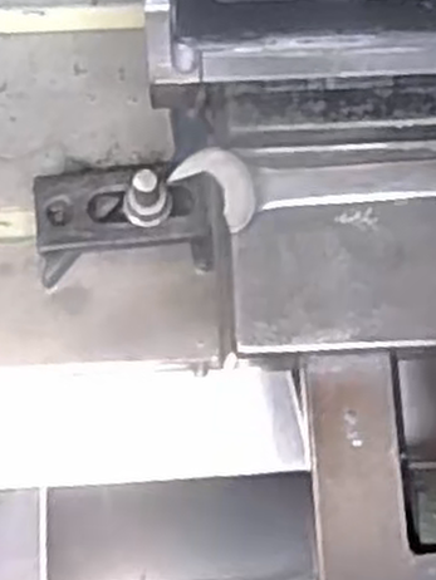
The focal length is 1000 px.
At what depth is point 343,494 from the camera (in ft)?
1.814

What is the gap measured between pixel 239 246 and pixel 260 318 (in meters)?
0.037

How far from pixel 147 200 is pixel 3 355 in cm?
15.1

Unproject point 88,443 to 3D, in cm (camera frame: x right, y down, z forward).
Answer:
(-10.2, 11.9, 80.6)

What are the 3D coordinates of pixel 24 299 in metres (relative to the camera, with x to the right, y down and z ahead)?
(-0.131, 0.006, 0.686)

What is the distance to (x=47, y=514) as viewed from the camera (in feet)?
2.933

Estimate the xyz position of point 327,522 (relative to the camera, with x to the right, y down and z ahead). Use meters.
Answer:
(0.058, 0.123, 0.551)

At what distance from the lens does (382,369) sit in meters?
0.557

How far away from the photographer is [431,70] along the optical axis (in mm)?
503

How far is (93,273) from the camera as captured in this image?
687 mm

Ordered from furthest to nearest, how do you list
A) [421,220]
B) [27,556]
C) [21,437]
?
1. [27,556]
2. [21,437]
3. [421,220]

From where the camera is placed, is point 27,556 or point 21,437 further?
point 27,556

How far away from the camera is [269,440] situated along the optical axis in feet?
2.534

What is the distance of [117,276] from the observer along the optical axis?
68.8 cm

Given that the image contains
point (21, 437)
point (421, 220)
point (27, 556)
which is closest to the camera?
point (421, 220)

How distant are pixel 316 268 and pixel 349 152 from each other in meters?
0.061

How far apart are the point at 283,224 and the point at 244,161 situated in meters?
0.037

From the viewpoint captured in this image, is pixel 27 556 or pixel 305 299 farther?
pixel 27 556

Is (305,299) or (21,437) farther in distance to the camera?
(21,437)

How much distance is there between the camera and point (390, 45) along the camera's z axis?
502 mm

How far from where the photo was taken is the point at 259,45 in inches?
19.72

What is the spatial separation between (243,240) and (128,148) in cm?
22.3
